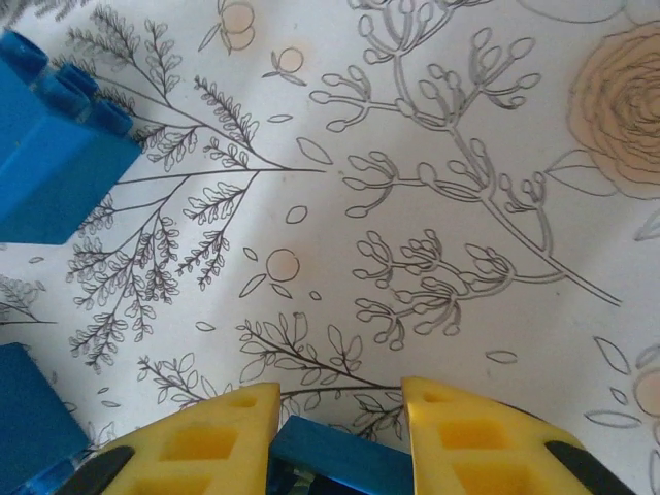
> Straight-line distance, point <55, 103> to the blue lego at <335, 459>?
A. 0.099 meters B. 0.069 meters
A. 0.099 meters
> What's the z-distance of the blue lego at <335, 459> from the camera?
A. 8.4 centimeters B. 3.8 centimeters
A. 8.4 centimeters
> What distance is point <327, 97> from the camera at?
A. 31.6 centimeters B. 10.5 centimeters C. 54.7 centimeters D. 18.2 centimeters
B. 10.5 centimeters
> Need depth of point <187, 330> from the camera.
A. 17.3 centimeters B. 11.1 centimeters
B. 11.1 centimeters
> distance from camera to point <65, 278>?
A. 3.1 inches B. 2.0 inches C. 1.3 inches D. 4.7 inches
D. 4.7 inches
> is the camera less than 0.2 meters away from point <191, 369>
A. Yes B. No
A. Yes
